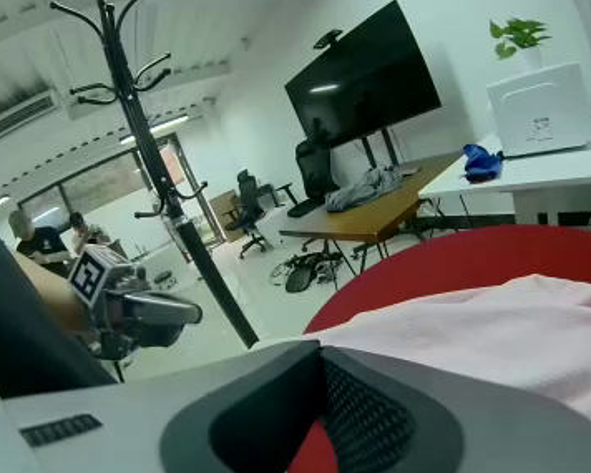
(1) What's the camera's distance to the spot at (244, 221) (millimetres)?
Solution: approx. 3589 millimetres
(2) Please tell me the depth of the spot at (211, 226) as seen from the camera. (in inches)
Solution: approx. 187.4 inches
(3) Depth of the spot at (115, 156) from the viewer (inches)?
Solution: approx. 160.4 inches
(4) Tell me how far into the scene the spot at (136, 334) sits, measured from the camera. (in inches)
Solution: approx. 12.6 inches
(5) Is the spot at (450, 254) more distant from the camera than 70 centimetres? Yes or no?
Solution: no
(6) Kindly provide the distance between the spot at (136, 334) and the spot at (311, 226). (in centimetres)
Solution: approx. 79.7 centimetres
